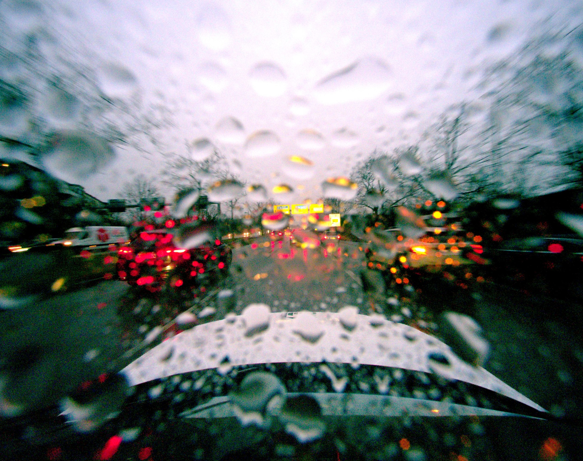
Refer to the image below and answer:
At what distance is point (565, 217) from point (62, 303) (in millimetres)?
20382

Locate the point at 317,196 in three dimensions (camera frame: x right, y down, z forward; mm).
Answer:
(4841, -6955, 47220)

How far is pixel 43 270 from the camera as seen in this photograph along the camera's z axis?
30.3 ft

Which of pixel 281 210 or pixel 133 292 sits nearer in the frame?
pixel 133 292

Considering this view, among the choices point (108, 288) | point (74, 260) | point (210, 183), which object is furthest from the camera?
point (210, 183)

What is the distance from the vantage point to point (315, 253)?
4757 cm

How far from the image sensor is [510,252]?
4.68m

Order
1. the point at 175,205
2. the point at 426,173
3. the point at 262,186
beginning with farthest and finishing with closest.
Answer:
1. the point at 262,186
2. the point at 175,205
3. the point at 426,173

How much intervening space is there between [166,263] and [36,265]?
34.8 feet

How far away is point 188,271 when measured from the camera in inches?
215

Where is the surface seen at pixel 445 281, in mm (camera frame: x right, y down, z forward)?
(3439, 1172, 5008)

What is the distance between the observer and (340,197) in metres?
46.8

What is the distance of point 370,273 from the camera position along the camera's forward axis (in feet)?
25.6

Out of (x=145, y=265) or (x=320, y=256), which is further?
(x=320, y=256)

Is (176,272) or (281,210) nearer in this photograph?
(176,272)

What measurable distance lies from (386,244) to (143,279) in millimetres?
6629

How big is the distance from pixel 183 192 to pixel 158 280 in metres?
16.9

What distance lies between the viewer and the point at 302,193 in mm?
47140

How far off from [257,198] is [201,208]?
2492 cm

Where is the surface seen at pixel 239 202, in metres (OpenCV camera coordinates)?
(-8.83, -4.13, 34.41)

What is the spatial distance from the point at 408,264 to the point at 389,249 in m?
1.44

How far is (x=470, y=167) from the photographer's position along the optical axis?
650 inches

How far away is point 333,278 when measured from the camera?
46.6 metres
